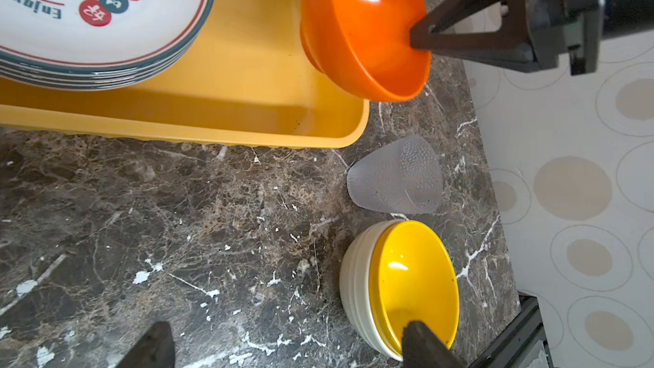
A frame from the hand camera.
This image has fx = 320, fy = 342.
Is the end effector's horizontal position to the right of the mustard-yellow plastic bin near [245, 92]?
Answer:
yes
Should the mustard-yellow plastic bin near [245, 92] go down or up in the frame in order to reach the frosted cup?
Answer:
down
Which sideways move, left or right, lines the gripper up with the frosted cup?
Answer:
right
